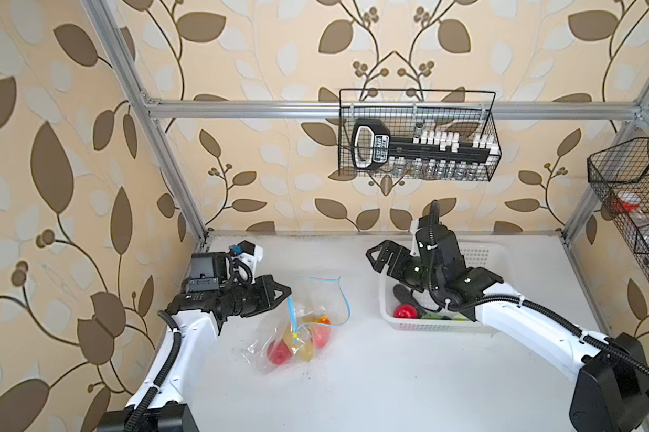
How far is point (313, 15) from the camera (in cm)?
79.7
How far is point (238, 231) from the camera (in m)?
1.261
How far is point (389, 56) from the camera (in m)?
0.855
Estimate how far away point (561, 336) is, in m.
0.511
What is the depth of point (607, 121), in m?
0.973
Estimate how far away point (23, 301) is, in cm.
62.4
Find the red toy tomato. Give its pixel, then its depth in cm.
(405, 311), 96.6 cm
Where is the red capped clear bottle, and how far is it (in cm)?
(627, 202), 82.1 cm
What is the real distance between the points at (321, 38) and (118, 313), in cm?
76.1
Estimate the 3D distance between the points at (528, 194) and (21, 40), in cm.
116.8
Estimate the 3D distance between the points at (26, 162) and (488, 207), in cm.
108.6
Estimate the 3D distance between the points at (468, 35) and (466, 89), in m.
0.114
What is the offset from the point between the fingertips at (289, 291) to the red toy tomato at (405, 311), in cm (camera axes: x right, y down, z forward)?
26.7, 5.7, 12.9
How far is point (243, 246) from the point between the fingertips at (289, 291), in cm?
14.0
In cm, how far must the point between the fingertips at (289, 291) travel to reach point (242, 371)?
24.3
